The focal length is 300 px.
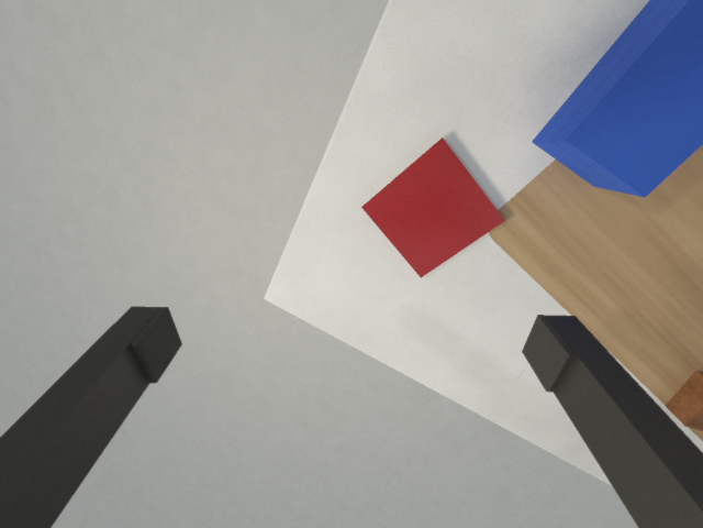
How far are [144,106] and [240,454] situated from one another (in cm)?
143.4

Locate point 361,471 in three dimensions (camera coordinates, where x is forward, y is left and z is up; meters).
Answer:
(1.278, -0.044, -0.874)

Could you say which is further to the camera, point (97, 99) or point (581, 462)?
point (97, 99)

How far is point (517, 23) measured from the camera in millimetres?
132

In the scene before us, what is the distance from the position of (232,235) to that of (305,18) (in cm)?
63.5

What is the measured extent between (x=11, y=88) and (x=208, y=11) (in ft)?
2.411

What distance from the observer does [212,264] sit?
41.37 inches

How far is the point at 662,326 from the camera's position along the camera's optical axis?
165 millimetres

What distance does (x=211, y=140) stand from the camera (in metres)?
0.896

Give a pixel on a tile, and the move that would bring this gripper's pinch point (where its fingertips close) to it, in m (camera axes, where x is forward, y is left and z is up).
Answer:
(433, 209), offset (0.069, -0.044, 0.049)

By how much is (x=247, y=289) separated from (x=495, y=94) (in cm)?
102.9

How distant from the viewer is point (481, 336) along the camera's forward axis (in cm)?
18.8

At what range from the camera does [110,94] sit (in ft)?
2.966

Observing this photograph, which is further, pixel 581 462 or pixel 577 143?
pixel 581 462

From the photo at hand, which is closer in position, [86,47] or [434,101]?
[434,101]

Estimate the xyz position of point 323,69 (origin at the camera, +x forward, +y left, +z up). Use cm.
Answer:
(77.7, 7.2, 49.7)

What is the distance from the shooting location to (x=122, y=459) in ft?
5.203

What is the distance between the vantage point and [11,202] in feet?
3.676

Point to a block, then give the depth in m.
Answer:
(636, 103), 0.106 m
